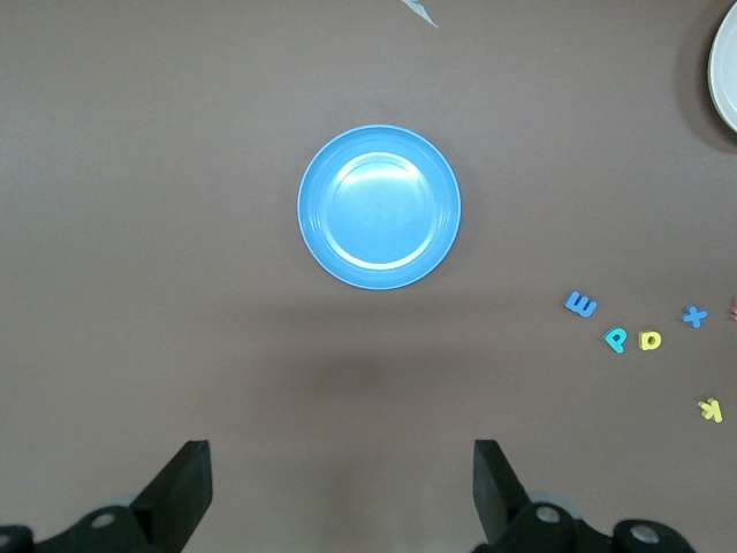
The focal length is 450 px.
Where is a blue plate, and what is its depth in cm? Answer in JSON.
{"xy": [380, 196], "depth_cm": 55.1}
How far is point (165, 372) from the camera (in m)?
0.60
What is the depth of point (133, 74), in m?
0.54
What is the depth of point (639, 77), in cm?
52.9
